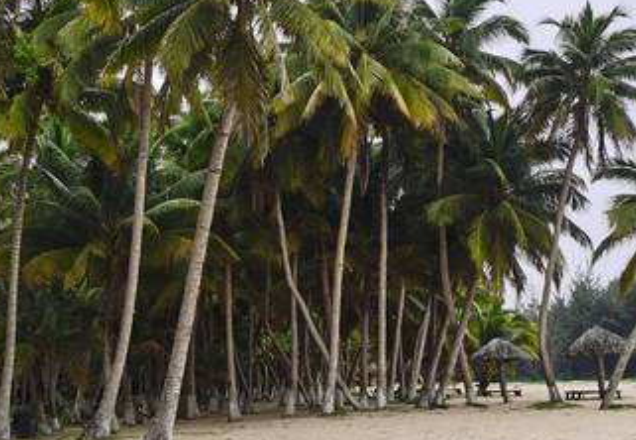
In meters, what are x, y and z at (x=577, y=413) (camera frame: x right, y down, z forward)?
(6.01, 4.46, 26.15)

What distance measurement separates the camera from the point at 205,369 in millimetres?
39761

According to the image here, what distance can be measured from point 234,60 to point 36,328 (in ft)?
55.2

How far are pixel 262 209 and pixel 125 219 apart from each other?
4314 millimetres

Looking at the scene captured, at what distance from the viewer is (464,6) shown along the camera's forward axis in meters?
29.9

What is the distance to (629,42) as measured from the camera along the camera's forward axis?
29160 millimetres

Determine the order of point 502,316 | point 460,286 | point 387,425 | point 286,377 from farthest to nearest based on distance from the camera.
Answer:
point 502,316
point 286,377
point 460,286
point 387,425

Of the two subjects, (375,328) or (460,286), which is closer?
(460,286)

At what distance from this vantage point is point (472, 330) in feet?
163

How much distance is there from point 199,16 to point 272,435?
8.68 m

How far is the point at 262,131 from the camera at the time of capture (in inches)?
855

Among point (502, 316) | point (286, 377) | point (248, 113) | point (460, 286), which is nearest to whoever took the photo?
point (248, 113)

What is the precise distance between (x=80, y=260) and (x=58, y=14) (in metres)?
6.24

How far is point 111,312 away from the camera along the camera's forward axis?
28154mm

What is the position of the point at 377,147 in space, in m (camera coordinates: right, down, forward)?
(1.79, -2.22, 32.69)

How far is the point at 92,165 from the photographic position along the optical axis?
28.3m

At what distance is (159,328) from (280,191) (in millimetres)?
7827

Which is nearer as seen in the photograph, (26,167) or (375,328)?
(26,167)

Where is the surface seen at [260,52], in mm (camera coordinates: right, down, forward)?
(-994, -2900, 18281)

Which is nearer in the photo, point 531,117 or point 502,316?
point 531,117

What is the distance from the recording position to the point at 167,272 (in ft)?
101

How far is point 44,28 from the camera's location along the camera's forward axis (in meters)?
21.3

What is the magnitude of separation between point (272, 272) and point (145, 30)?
17231 mm
